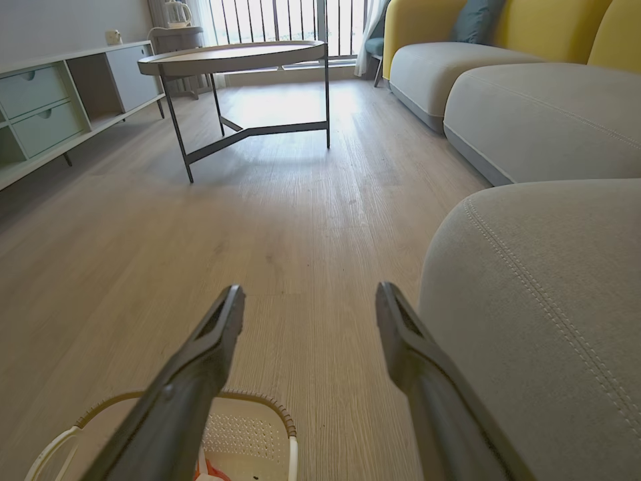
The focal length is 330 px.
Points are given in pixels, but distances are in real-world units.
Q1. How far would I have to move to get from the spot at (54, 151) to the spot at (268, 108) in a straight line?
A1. roughly 143cm

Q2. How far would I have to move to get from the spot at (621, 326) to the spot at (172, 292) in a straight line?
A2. roughly 85cm

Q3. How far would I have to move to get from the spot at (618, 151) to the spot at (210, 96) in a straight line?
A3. roughly 303cm

